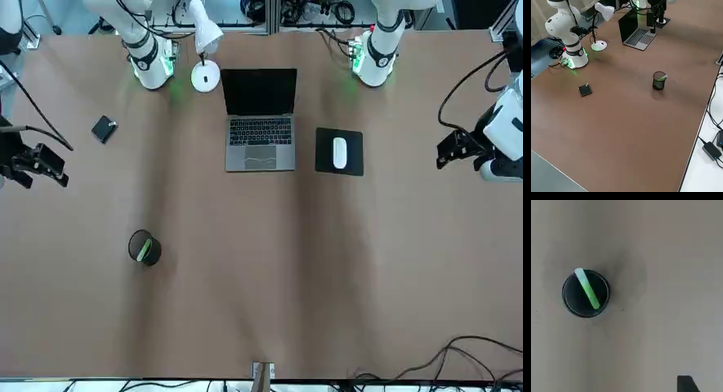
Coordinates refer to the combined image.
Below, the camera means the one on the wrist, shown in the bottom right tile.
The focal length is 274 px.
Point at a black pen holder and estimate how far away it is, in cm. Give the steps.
Location: (575, 299)
Opposite edges: (562, 293), (609, 293)
Span in pixels = 609 - 562 = 47 px
Actual span ≈ 9.6 cm
Distance = focal length · actual span / span in pixels = 274 · 9.6 / 47 = 56.0 cm
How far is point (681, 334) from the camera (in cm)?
59.1
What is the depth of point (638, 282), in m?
0.596
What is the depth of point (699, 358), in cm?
58.9
